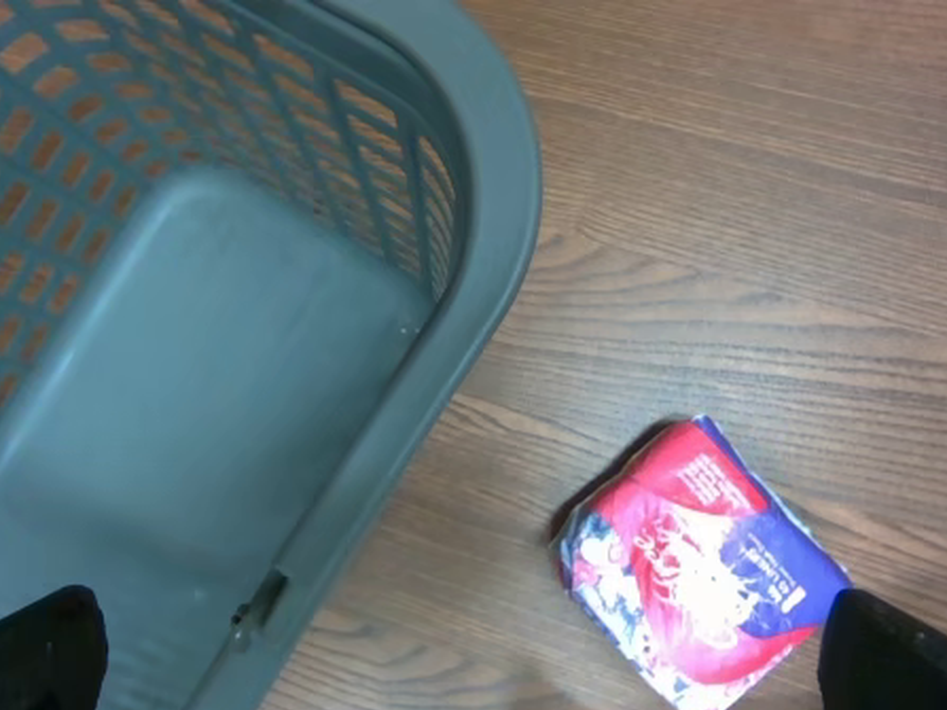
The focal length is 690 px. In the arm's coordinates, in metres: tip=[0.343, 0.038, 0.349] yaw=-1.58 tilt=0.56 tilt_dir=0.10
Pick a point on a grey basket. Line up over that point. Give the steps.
Grey basket: at (155, 215)
Where the gripper would land: (484, 492)
Error right in the picture ≈ -0.221 m
Error up in the picture ≈ 0.181 m
Picture right, in the arm's axes = (cos(yaw), sin(yaw)) = (cos(-1.58), sin(-1.58)) = (-0.009, -1.000)
Picture up, in the arm's axes = (-sin(yaw), cos(yaw)) = (1.000, -0.009)
Move = error right × picture right + error up × picture up = -0.221 × (-0.009, -1.000) + 0.181 × (1.000, -0.009) = (0.183, 0.219) m
New position = tip + move = (0.343, 0.038) + (0.183, 0.219) = (0.526, 0.257) m
Distance to move = √(0.183² + 0.219²) = 0.285 m
Lined up to begin with (within 0.02 m)? 0.285 ≥ 0.02, so no
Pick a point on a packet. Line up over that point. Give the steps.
Packet: at (700, 575)
Where the gripper would land: (484, 492)
Error right in the picture ≈ 0.119 m
Error up in the picture ≈ -0.040 m
Picture right, in the arm's axes = (cos(yaw), sin(yaw)) = (cos(-1.58), sin(-1.58)) = (-0.009, -1.000)
Picture up, in the arm's axes = (-sin(yaw), cos(yaw)) = (1.000, -0.009)
Move = error right × picture right + error up × picture up = 0.119 × (-0.009, -1.000) + (-0.040) × (1.000, -0.009) = (-0.041, -0.119) m
New position = tip + move = (0.343, 0.038) + (-0.041, -0.119) = (0.302, -0.081) m
Distance to move = √((-0.041)² + (-0.119)²) = 0.126 m
Lined up to begin with (within 0.02 m)? 0.126 ≥ 0.02, so no
